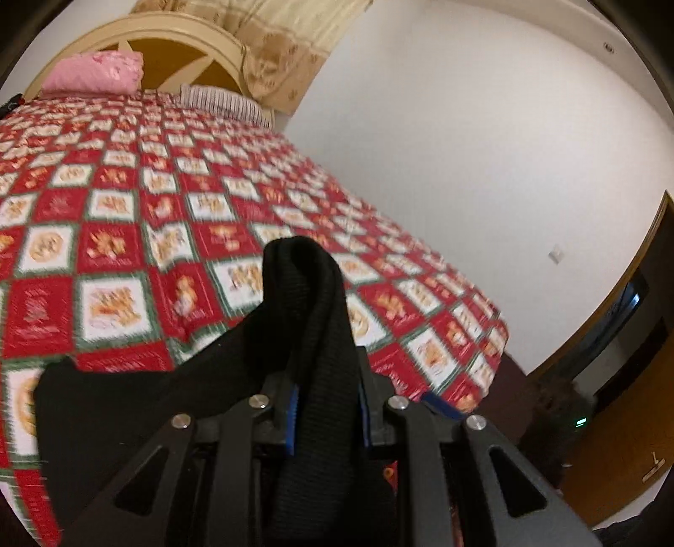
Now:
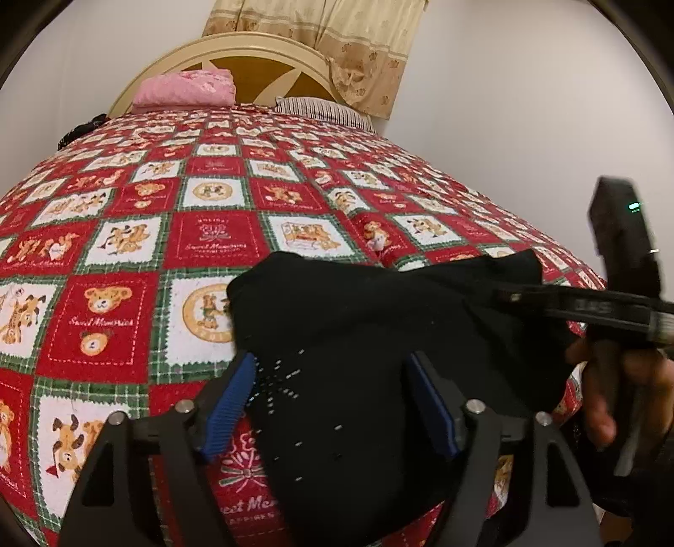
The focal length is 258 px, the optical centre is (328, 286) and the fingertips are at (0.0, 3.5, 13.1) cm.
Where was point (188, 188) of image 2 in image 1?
[28, 242]
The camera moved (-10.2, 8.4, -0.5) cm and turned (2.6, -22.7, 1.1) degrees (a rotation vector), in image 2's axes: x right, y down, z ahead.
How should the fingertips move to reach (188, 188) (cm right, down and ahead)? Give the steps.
Match in image 1: (28, 242)
Lens distortion: noticeable, but triangulation still works here
With the camera's turn undone = (28, 242) rotated by (-2.6, 22.7, -1.1) degrees = (199, 268)
Parallax in y = 268 - 188 = 80 px
Pixels from centre = 268 - 286 = -18 px
Depth = (focal length * move down - pixels from centre * move ahead) / parallax = (258 * 8.4 - (-18) * (-0.5)) / 80 = (2167.2 - 9) / 80 = 2158.2 / 80 = 27.0 cm
Right of the camera: about -17.5 cm
Down from the camera: about -12.3 cm
From the fingertips = (right, down, depth) - fingertips = (-17.5, -12.3, 27.0) - (0.0, 3.5, 13.1) = (-17.5, -15.8, 13.9) cm
If I closed now, would that point be between the fingertips? no
